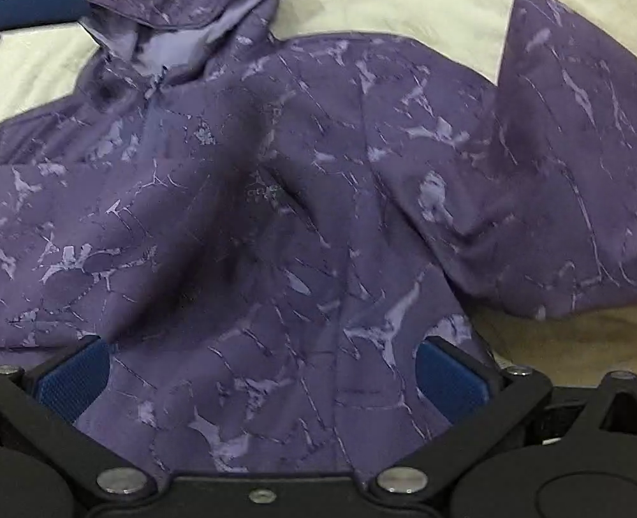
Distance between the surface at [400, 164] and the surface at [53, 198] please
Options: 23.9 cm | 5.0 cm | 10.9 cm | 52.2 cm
23.9 cm
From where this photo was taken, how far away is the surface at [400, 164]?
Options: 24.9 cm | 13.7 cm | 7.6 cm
24.9 cm
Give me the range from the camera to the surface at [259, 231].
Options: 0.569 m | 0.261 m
0.261 m
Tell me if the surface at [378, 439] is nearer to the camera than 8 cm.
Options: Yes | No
No
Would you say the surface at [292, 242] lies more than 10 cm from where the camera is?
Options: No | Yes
Yes
